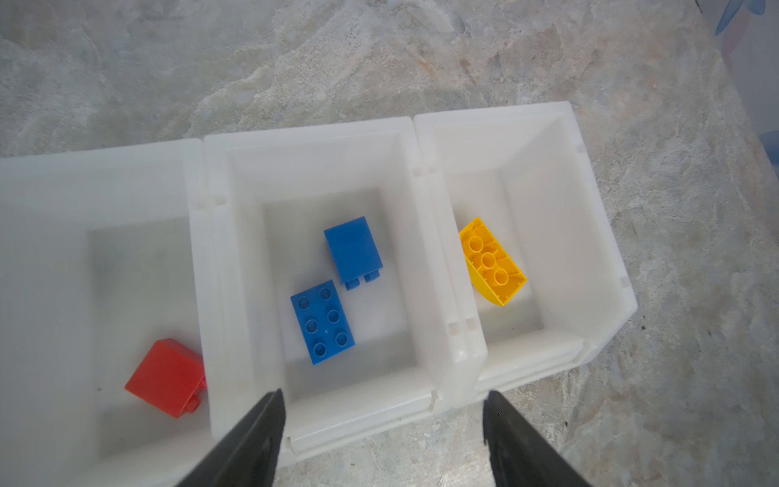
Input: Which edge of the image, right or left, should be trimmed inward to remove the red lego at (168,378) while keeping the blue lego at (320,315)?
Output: left
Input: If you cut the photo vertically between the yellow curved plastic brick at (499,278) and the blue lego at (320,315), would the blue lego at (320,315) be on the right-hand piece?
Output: no
